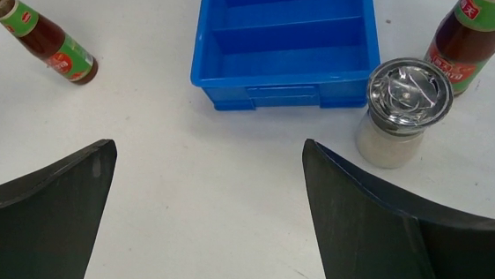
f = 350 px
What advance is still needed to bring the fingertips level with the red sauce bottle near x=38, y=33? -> 270 mm along the approach axis.
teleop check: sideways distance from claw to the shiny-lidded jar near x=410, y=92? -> Maybe 153 mm right.
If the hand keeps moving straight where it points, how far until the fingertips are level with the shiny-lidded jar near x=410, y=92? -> 100 mm forward.
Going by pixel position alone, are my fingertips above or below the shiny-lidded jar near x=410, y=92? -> In the image, the fingertips are below the shiny-lidded jar near x=410, y=92.
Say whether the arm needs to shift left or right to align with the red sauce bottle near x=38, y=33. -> Left, judging by the image.
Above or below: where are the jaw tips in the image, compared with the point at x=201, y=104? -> In the image, the jaw tips are below the point at x=201, y=104.
